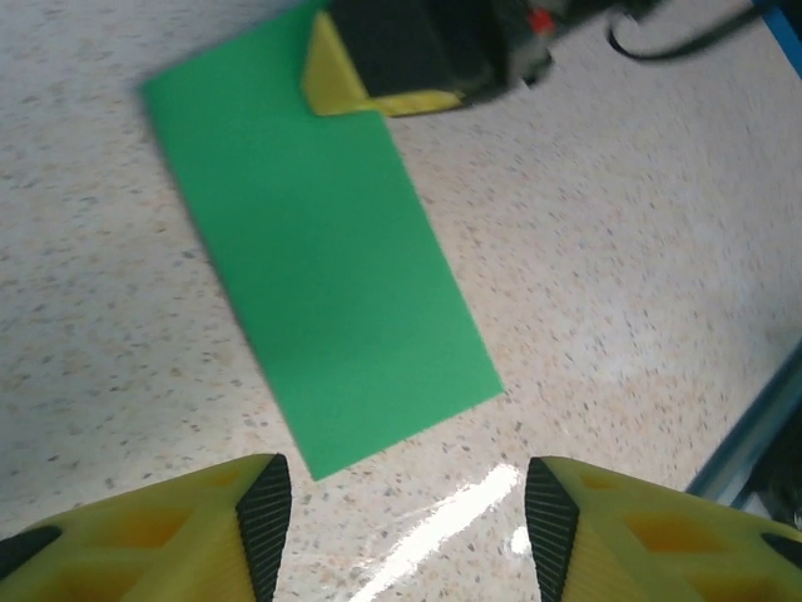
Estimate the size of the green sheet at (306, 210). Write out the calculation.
Real size ≈ 19.2 cm
Edge pixels: (230, 43), (408, 435)
Size in the image = √((408 - 230)² + (435 - 43)²) = 431 px
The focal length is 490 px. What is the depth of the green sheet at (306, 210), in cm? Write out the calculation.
Depth = focal length × real size / size in the image = 490 × 19.2 / 431 = 21.8 cm
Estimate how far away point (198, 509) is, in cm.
6.8
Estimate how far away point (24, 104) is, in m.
0.207
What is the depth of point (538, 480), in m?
0.085
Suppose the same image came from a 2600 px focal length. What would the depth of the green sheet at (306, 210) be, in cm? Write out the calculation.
Depth = focal length × real size / size in the image = 2600 × 19.2 / 431 = 115.8 cm
